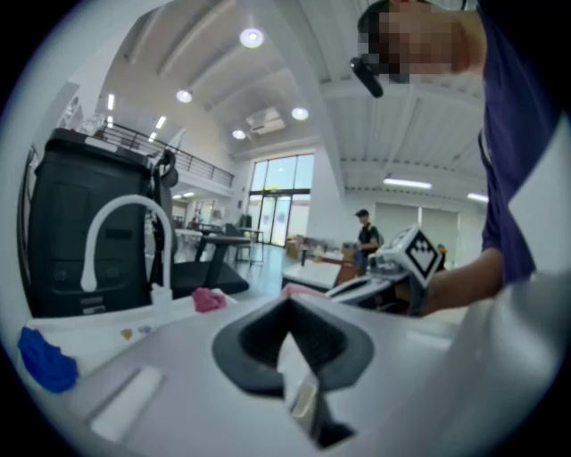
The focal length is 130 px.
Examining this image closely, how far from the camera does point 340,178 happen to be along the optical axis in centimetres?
317.2

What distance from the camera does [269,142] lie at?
5.294 meters

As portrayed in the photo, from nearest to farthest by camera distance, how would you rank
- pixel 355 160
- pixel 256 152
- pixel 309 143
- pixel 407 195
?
pixel 355 160 < pixel 407 195 < pixel 309 143 < pixel 256 152

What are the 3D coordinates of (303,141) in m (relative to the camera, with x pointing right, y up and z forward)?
(0.674, 3.663, 4.858)

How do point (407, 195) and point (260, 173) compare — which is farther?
point (260, 173)

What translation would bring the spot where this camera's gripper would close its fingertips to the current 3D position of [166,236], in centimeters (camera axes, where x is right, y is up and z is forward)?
(-31.9, 3.9, 16.9)

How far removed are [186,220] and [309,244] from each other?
17.024 feet

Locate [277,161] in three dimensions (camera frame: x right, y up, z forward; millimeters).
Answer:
(-439, 3342, 5948)

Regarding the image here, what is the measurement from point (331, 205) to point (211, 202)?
557.4 cm

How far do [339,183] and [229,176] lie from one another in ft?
17.846

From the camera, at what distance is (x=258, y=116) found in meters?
4.214

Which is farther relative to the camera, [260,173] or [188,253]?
[260,173]

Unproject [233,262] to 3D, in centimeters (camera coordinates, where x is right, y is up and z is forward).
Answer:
(-109.2, -63.8, 258.8)

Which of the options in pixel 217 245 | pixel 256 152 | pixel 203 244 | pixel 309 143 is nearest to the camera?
pixel 217 245

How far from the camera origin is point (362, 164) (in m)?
2.593

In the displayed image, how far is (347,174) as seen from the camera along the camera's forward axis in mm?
3459

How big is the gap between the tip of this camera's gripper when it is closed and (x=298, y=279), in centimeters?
90.0

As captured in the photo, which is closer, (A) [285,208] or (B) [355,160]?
(B) [355,160]

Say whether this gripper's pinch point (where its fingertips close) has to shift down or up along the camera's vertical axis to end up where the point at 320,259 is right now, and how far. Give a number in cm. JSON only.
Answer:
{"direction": "down", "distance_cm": 27.0}

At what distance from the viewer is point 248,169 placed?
6.238 meters

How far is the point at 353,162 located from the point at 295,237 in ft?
10.114

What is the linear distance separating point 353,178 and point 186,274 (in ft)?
14.253

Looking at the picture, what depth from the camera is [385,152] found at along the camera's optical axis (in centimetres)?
211.0

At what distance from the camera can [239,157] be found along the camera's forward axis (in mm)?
6266

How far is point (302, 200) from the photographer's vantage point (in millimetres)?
5379

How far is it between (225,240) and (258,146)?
6407 mm

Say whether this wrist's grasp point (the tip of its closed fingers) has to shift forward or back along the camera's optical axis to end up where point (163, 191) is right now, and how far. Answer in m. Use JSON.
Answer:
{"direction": "forward", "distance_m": 0.420}
